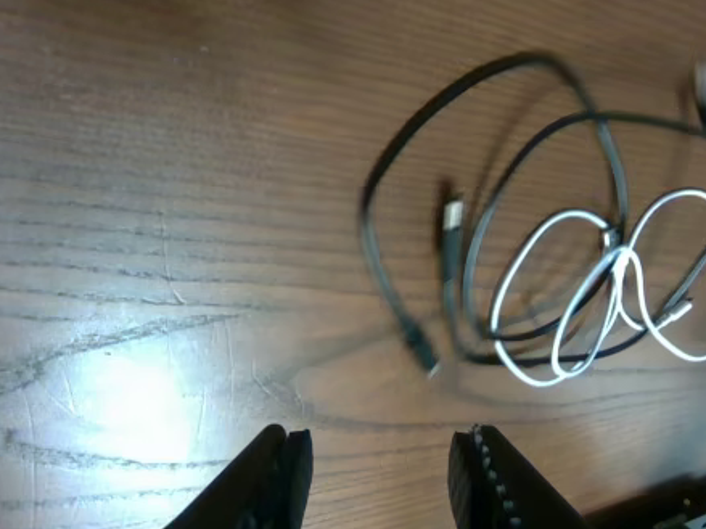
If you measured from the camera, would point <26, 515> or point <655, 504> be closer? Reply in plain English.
That's point <26, 515>.
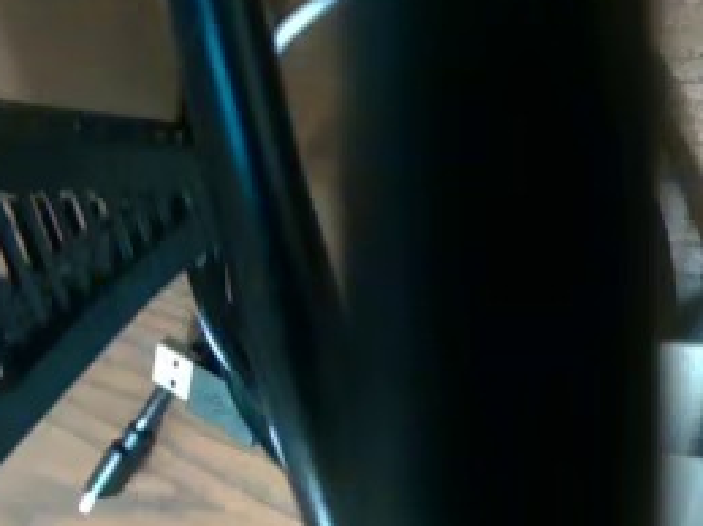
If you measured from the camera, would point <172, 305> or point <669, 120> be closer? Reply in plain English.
That's point <669, 120>.
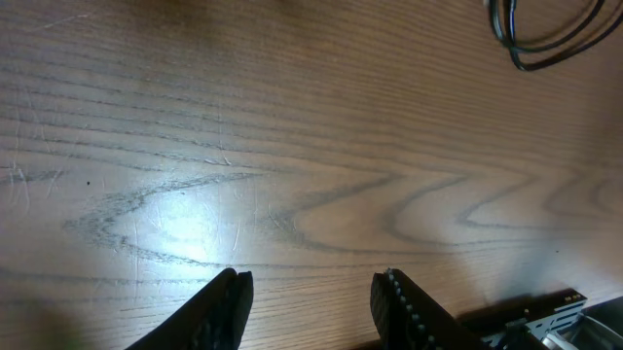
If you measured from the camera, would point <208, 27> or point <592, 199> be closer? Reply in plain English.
That's point <208, 27>.
